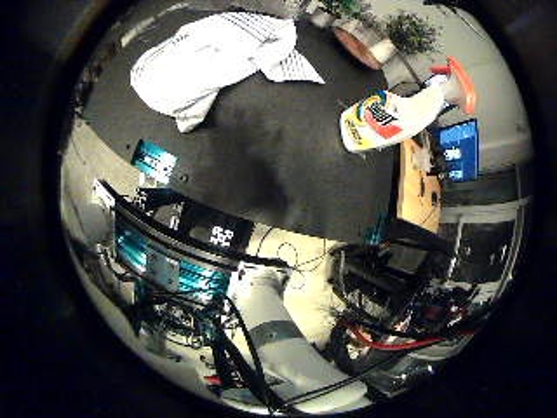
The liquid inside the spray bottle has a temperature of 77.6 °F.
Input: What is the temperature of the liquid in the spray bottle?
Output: The liquid in the spray bottle is at 77.6 °F.
Input: Can you tell how far pixel (221, 161) is from the camera?
Output: 18.1 cm.
Input: Depth reading at pixel (246, 175)?
Output: 19.5 cm.
Input: How far away does the white spray bottle at (392, 115) sit from the point where this was shot?
Output: 17.2 cm.
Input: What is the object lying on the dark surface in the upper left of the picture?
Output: It is a white cloth.
Input: the depth at pixel (267, 218)?
Output: 20.1 cm.
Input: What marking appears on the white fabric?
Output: Thin dark stripes
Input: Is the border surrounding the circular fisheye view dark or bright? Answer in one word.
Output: Dark
